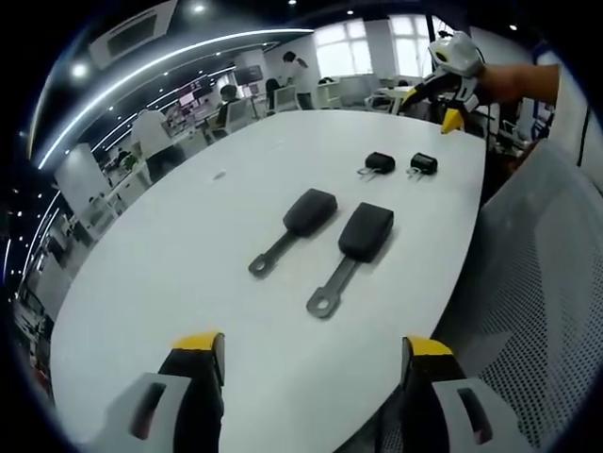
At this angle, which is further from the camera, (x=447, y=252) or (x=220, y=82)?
(x=220, y=82)

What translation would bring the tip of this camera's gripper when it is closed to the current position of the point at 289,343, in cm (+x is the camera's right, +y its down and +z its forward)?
(-2.5, 4.6, 6.9)

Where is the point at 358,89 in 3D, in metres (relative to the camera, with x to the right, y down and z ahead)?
(0.821, -2.609, 2.634)

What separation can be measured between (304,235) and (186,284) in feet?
0.657

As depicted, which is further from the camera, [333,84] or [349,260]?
[333,84]

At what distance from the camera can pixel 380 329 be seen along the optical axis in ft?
0.578

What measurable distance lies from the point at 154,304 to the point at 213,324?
0.141 metres

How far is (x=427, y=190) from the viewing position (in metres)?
0.304

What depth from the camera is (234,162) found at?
56.1 cm

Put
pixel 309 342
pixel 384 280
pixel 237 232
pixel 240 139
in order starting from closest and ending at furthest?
1. pixel 309 342
2. pixel 384 280
3. pixel 237 232
4. pixel 240 139

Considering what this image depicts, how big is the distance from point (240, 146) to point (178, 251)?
1.727ft

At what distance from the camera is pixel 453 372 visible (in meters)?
0.058

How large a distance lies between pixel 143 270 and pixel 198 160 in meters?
0.602

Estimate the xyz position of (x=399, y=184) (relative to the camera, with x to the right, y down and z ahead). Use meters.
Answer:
(0.160, -0.103, 0.326)

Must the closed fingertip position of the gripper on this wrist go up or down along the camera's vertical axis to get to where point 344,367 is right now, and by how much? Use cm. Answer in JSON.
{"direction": "down", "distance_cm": 5.9}

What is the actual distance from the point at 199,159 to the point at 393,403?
975 mm

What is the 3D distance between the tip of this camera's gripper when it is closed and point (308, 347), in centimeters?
7.8

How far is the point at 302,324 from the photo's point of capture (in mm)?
196

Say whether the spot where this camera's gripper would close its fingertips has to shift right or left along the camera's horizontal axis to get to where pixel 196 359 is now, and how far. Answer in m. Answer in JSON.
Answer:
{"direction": "left", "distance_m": 0.059}

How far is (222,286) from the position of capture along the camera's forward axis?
0.816 feet

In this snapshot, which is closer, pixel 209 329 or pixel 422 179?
pixel 209 329

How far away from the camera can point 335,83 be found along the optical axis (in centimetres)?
250.4

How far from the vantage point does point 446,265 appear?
0.669 feet

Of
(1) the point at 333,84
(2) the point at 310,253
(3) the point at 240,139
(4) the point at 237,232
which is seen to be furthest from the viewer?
(1) the point at 333,84

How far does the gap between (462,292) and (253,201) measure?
1.221ft

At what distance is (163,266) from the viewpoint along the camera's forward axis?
30.1cm

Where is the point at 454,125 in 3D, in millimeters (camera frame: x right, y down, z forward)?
(242, -194, 229)
